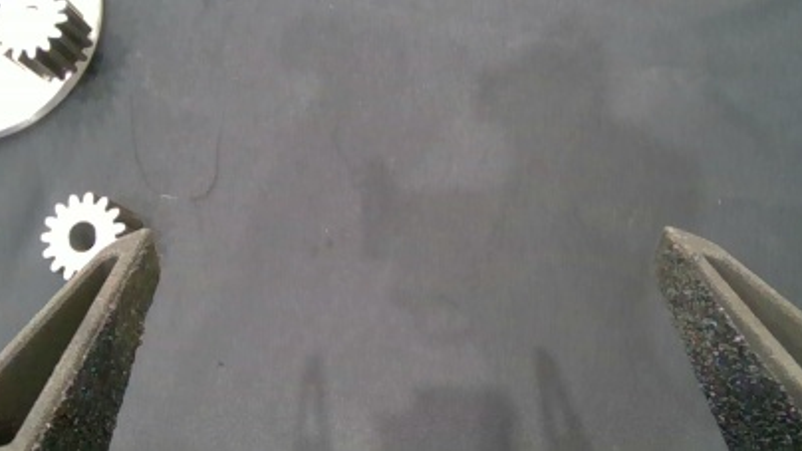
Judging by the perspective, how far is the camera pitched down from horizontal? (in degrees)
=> 76
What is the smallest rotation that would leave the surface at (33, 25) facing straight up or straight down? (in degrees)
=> 1
